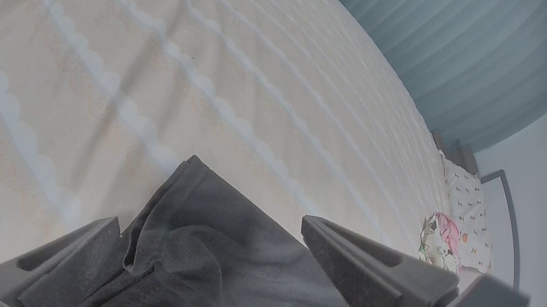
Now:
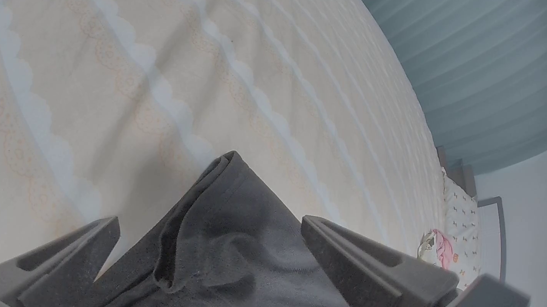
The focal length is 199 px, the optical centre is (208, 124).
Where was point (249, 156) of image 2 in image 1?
[213, 159]
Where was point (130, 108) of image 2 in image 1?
[101, 128]
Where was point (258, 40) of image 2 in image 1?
[219, 53]
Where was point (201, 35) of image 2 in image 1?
[163, 56]
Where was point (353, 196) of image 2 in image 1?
[333, 189]
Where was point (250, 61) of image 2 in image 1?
[211, 73]
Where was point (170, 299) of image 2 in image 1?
[146, 291]
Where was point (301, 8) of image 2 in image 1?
[266, 16]
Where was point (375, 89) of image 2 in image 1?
[353, 83]
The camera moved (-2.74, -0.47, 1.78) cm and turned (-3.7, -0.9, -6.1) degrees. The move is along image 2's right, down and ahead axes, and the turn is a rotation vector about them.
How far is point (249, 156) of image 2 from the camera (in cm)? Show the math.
Match in image 1: (213, 159)
Lens distortion: small
Corrected for the turn = (213, 159) rotated by (3.7, 0.9, 6.1) degrees = (213, 146)
Disparity in x = 213 − 249 = -36 px
Pixels from centre = 213 − 208 = 5 px
Depth = (focal length × move right − pixels from centre × move ahead) / disparity = (199 × (-2.74) − 5 × 1.78) / (-36) = (-545.26 − 8.9) / (-36) = -554.16 / (-36) = 15.4 cm
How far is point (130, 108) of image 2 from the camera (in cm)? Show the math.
Match in image 1: (101, 128)
Lens distortion: too large to triangulate
Depth by eye ≈ 12.0 cm
